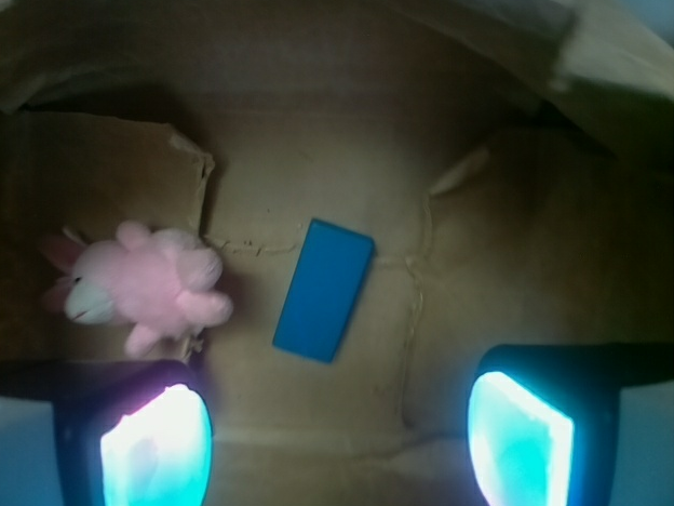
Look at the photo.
[request] Estimate the real-world distance between the point at (422, 180) and the point at (521, 270). Use centimeters. Spell it out.
[reply] six centimetres
[request] Compute the depth of the point at (292, 250) in camera coordinates. Use centimeters. Spell it out.
[reply] fifteen centimetres
[request] What distance separates the point at (405, 176) from the camera? Use centimeters. Spell it out.
[reply] fifteen centimetres
[request] Work out how far the point at (593, 154) is from the camera's viewpoint. Use centimeters. Spell it out.
[reply] fifteen centimetres
[request] What is the direct line distance between the point at (172, 351) and the point at (197, 158)? Use centimeters. Spell it out.
[reply] eight centimetres
[request] Find out if the point at (422, 180) is farther than 30 centimetres from the camera
[reply] no
[request] Camera-to-point at (172, 351) range? Use centimeters. Spell it out.
[reply] fifteen centimetres
